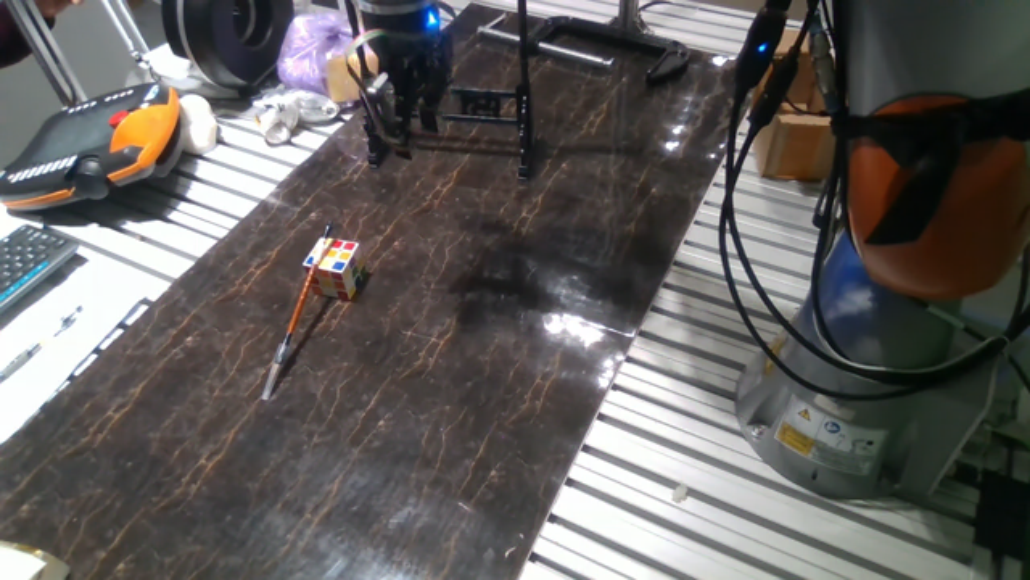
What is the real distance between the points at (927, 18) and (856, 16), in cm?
4.6
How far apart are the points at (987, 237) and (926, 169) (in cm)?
5.7
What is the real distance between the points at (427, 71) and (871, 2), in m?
0.45
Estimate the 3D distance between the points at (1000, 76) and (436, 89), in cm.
53.7
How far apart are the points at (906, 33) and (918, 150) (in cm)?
7.1
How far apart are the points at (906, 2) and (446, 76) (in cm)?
49.5
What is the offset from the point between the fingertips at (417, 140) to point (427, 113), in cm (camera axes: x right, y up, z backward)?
1.0, 3.3, -1.1
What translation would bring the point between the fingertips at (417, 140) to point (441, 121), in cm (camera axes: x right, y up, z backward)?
2.6, 2.4, -1.0
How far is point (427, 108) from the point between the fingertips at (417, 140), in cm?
3.9
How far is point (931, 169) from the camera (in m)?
0.46
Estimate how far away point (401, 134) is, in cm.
77.9
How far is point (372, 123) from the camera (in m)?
0.76
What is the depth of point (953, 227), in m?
0.47
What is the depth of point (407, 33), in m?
0.70
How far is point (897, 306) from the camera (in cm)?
51.7
